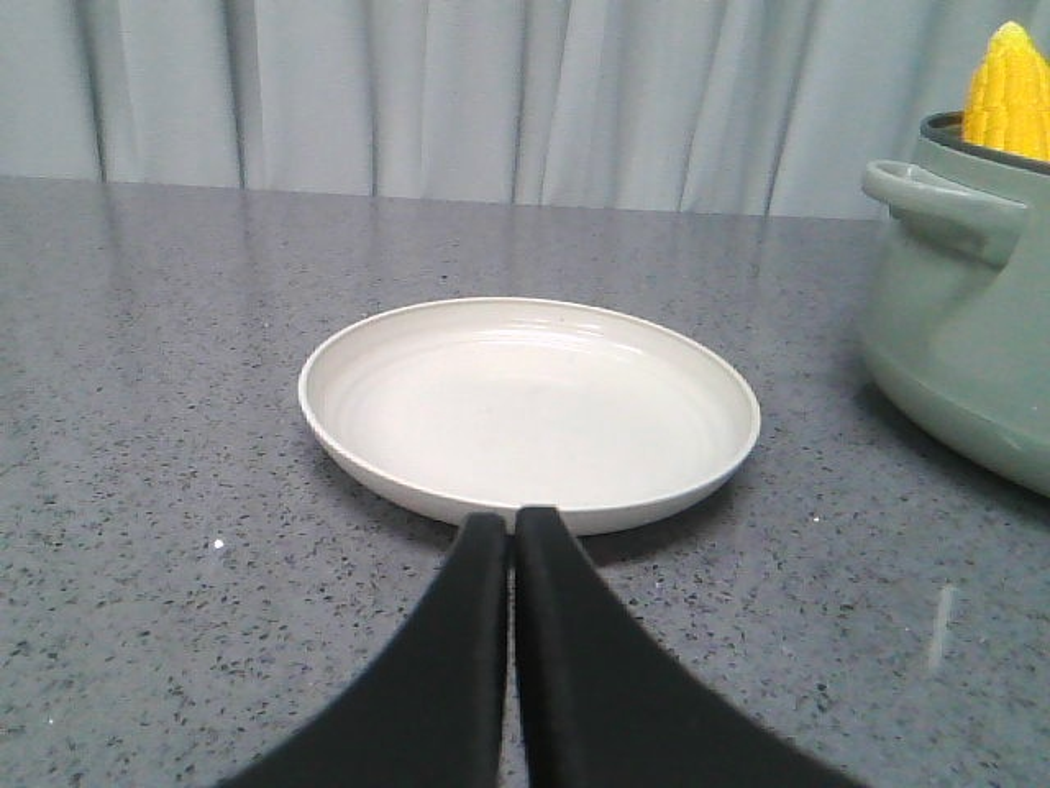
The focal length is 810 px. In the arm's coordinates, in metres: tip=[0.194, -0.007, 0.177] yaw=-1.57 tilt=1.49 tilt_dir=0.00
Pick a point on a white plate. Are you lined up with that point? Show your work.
White plate: at (530, 409)
Going straight down, the gripper lands: below the picture
Error right in the picture ≈ 0.020 m
Error up in the picture ≈ 0.231 m
Picture right, in the arm's axes = (cos(yaw), sin(yaw)) = (cos(-1.57), sin(-1.57)) = (0.001, -1.000)
Picture up, in the arm's axes = (-sin(yaw), cos(yaw)) = (1.000, 0.001)
Move = error right × picture right + error up × picture up = 0.020 × (0.001, -1.000) + 0.231 × (1.000, 0.001) = (0.231, -0.020) m
Target = tip + move = (0.194, -0.007) + (0.231, -0.020) = (0.425, -0.027) m
Distance to move = √(0.231² + (-0.020)²) = 0.232 m
Lined up (within 0.02 m)? 0.232 ≥ 0.02, so no
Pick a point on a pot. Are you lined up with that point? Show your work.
Pot: at (970, 296)
Going straight down, the gripper lands: below the picture
Error right in the picture ≈ 0.189 m
Error up in the picture ≈ 0.207 m
Picture right, in the arm's axes = (cos(yaw), sin(yaw)) = (cos(-1.57), sin(-1.57)) = (0.001, -1.000)
Picture up, in the arm's axes = (-sin(yaw), cos(yaw)) = (1.000, 0.001)
Move = error right × picture right + error up × picture up = 0.189 × (0.001, -1.000) + 0.207 × (1.000, 0.001) = (0.207, -0.189) m
Target = tip + move = (0.194, -0.007) + (0.207, -0.189) = (0.401, -0.196) m
Distance to move = √(0.207² + (-0.189)²) = 0.280 m
Lined up (within 0.02 m)? 0.280 ≥ 0.02, so no
